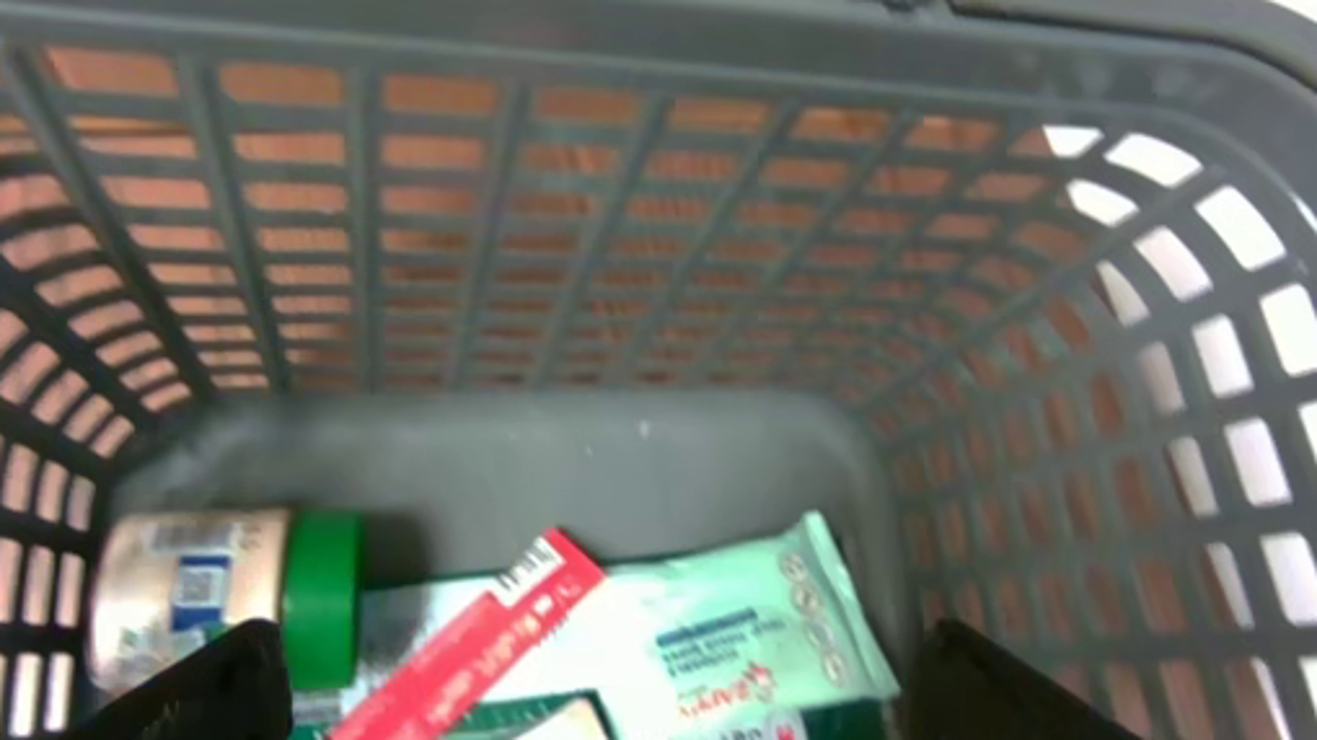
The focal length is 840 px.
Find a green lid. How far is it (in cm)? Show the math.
Position in the image: (324, 536)
Edges: (316, 690), (324, 514)
Size in the image = √((324 − 316)² + (690 − 514)²) = 176 px
Actual size ≈ 6.1 cm
Distance = focal length × actual size / size in the image = 840 × 6.1 / 176 = 29.1 cm
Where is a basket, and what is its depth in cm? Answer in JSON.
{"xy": [906, 241], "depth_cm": 29.8}
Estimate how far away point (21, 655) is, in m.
0.273
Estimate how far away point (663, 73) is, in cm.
20.4
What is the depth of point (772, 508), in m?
0.410
